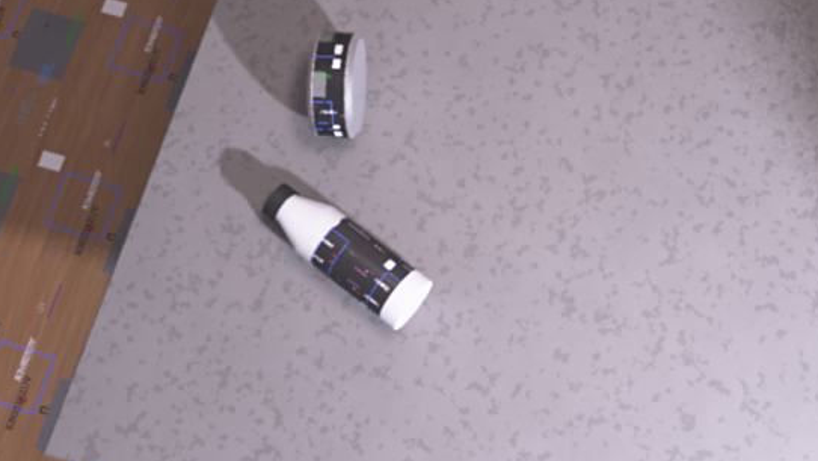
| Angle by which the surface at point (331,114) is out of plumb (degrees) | 37 deg |
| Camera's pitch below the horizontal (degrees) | 76 deg |
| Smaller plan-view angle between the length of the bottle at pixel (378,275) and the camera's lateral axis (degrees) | 38 deg |
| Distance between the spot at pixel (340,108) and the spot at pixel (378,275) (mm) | 133 mm |
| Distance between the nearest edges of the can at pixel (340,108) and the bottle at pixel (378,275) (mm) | 45 mm |
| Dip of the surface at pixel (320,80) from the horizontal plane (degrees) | 16 deg |
